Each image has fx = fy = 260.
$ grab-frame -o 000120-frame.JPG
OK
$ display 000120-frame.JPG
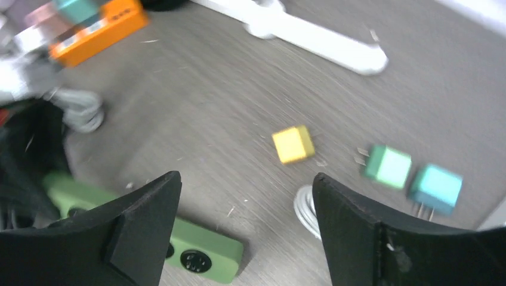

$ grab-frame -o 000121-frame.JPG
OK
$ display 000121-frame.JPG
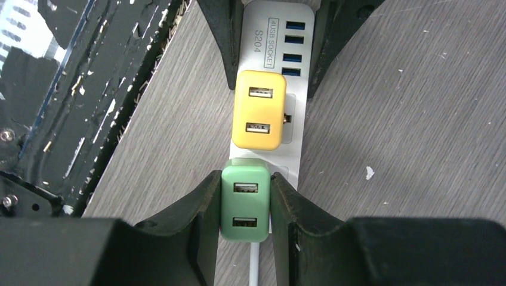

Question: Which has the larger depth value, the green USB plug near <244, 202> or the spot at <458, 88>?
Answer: the spot at <458, 88>

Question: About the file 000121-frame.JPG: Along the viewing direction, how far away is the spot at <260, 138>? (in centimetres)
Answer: 13.0 cm

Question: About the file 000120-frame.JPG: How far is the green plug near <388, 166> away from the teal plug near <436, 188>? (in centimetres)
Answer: 5.6 cm

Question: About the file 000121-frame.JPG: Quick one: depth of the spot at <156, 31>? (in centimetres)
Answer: 20.8 cm

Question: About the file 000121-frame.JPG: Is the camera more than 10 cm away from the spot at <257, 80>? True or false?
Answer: true

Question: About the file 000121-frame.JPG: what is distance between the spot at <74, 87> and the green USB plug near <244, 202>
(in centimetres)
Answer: 18.4 cm

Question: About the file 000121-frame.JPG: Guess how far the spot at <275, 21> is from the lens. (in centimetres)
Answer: 17.1 cm

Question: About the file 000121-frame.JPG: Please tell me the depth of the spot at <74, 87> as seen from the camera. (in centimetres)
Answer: 21.4 cm

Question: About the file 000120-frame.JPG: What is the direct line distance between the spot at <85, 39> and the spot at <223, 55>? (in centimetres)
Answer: 22.4 cm

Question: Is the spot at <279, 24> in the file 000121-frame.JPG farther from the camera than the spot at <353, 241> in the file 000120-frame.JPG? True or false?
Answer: true

